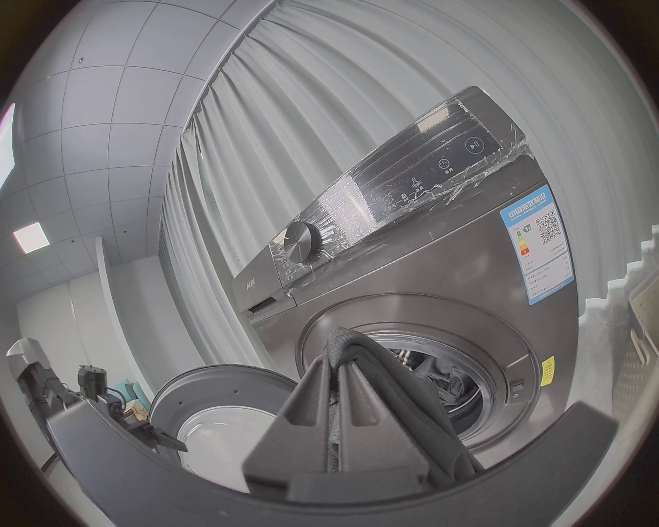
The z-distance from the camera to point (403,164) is 0.17 meters.
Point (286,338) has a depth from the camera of 0.36 meters.
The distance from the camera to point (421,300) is 0.20 meters.
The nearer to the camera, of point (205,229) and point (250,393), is point (250,393).
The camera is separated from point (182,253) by 1.76 meters.
